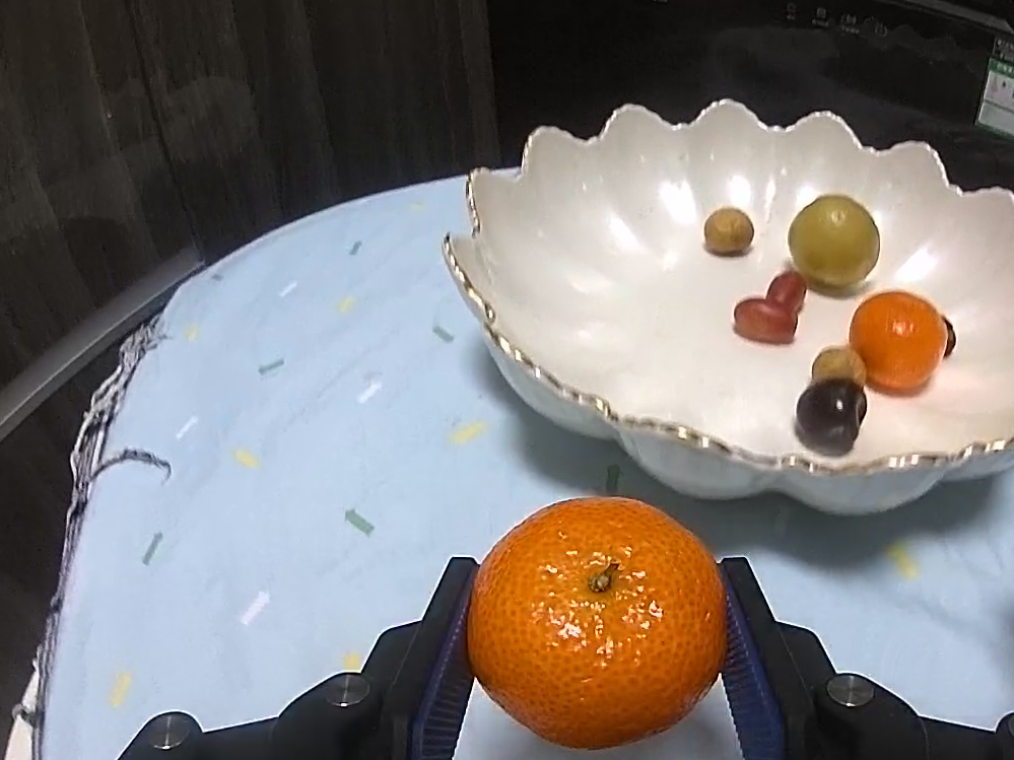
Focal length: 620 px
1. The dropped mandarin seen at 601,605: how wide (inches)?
Roughly 1.7 in
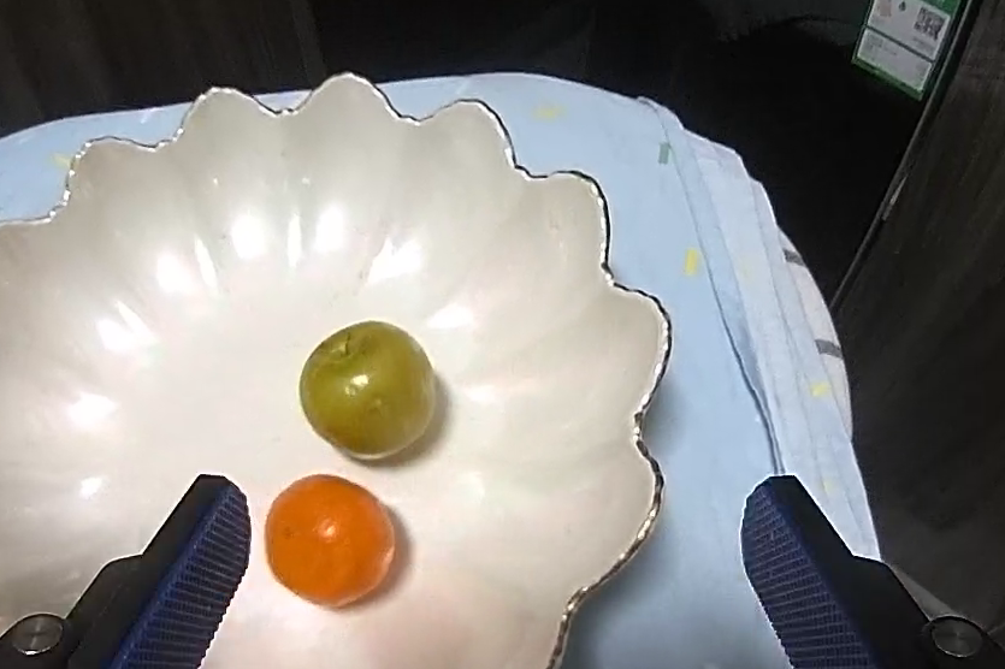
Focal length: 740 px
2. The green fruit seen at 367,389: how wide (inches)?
Roughly 1.9 in
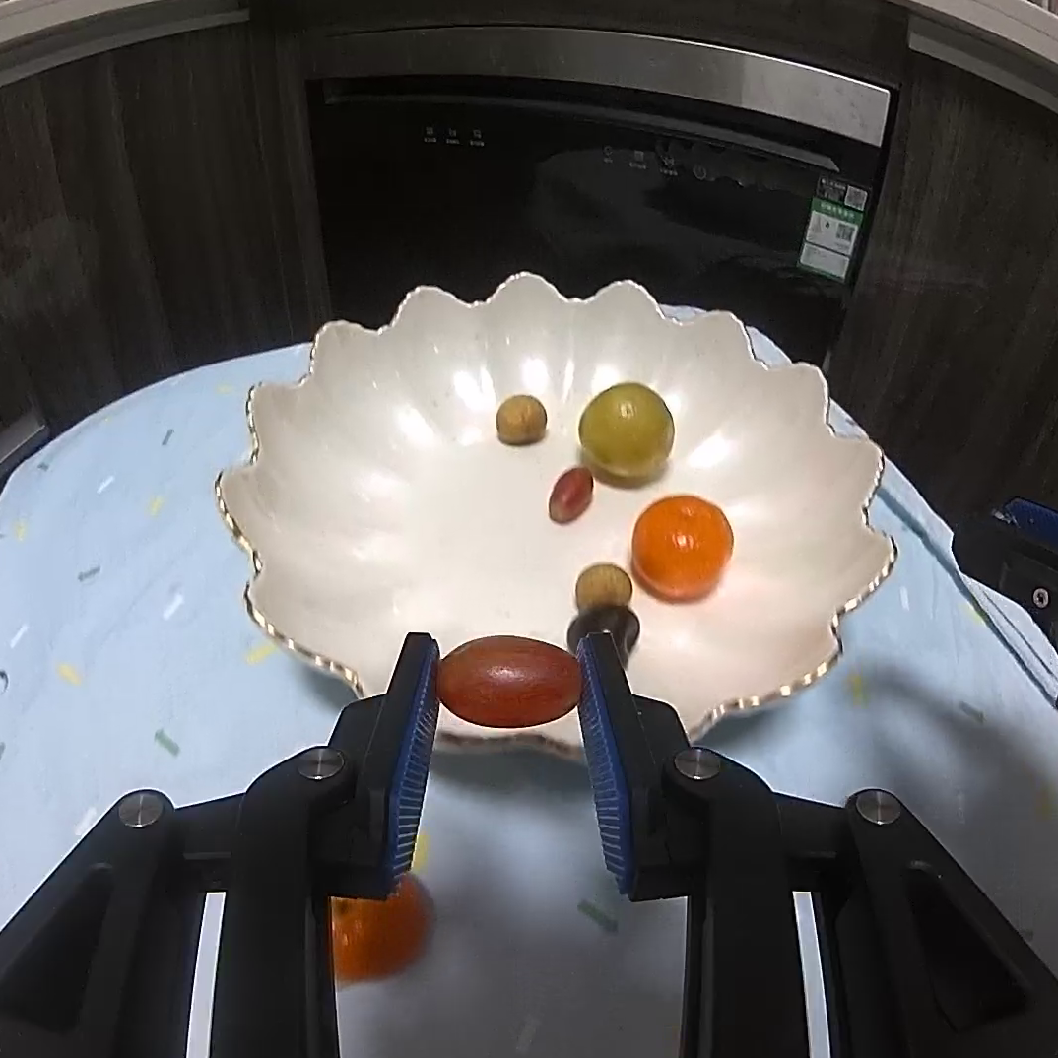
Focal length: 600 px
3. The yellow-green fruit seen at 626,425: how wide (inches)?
Roughly 1.8 in
